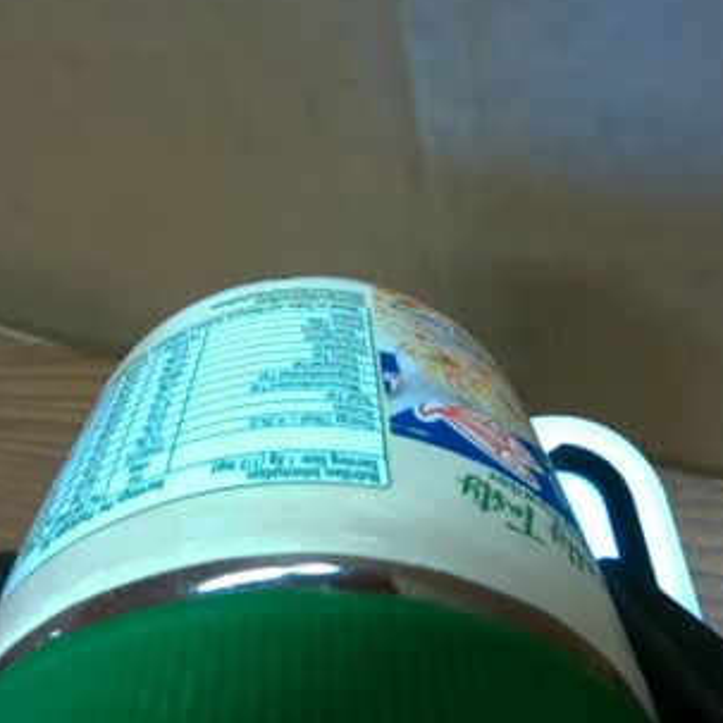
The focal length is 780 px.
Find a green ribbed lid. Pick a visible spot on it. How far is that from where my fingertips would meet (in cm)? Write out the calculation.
Where the fingertips would meet: pixel (330, 598), depth ~ 9.5 cm
Green ribbed lid: pixel (251, 666), depth ~ 5.5 cm
Ahead = object depth - fingertip depth = 5.5 - 9.5 = -4.0 cm
Right of the fingertips ~ -0.5 cm
Down from the fingertips ~ -1.0 cm
Distance = sqrt(ahead**2 + right**2 + down**2) = sqrt((-4.0)**2 + (-0.5)**2 + (-1.0)**2) = 4.2 cm
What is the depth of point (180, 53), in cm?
21.1
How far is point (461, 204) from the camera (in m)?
0.212
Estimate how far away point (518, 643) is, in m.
0.060
